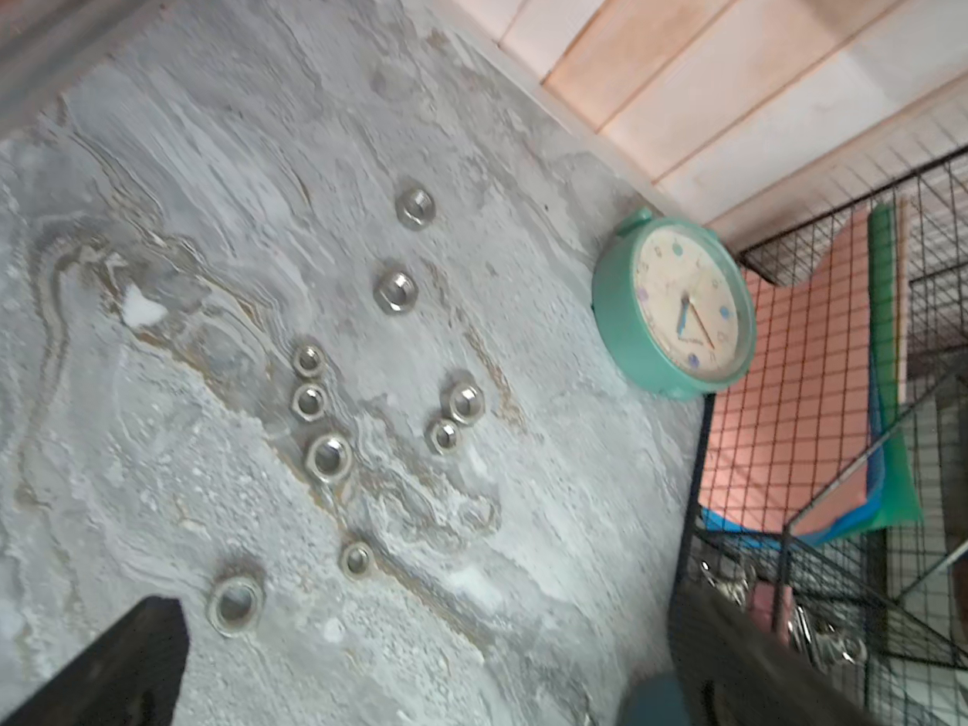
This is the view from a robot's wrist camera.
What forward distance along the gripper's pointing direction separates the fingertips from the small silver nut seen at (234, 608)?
~0.096 metres.

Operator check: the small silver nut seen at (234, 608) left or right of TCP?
Left.

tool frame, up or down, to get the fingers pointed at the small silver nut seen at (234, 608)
Down.

